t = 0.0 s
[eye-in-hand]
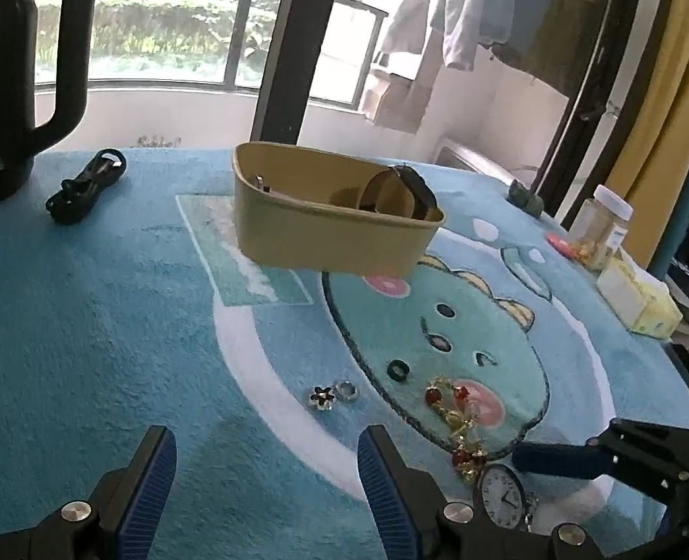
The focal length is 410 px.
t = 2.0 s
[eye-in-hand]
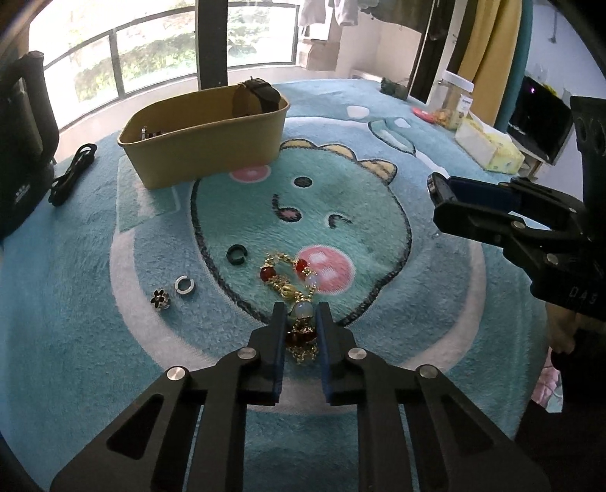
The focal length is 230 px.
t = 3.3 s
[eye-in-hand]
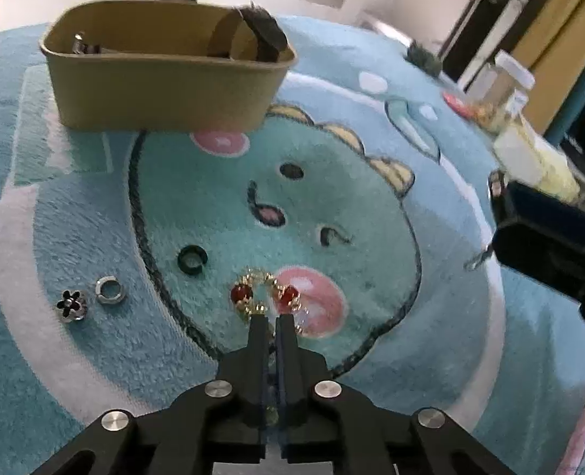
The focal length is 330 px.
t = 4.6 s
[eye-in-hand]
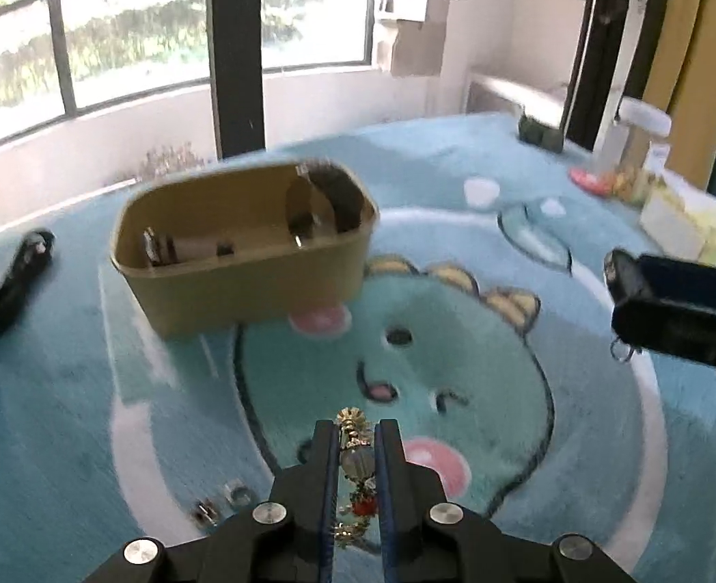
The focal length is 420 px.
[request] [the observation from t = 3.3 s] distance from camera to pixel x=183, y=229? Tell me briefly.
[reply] 15.3 cm.
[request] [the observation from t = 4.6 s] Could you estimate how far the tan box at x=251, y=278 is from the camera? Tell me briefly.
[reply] Depth: 22.5 cm.
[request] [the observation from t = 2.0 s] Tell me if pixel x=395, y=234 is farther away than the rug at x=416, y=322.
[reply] Yes.
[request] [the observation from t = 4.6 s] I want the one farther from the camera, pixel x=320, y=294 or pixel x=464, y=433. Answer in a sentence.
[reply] Pixel x=320, y=294 is the farther one.
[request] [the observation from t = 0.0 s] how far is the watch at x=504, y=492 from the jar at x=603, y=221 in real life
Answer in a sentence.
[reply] The distance is about 46.2 cm.
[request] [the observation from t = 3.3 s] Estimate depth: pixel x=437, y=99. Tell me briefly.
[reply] Roughly 38.8 cm.
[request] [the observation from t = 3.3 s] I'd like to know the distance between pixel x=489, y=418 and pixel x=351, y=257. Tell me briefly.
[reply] Approximately 12.7 cm.
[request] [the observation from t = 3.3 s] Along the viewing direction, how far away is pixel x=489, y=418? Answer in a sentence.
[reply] That's 14.5 cm.
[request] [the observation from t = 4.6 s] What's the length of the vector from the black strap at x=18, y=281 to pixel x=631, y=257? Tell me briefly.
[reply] 39.1 cm or so.
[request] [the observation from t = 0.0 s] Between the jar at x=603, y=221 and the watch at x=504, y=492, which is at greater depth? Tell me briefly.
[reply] The jar, I'd say.
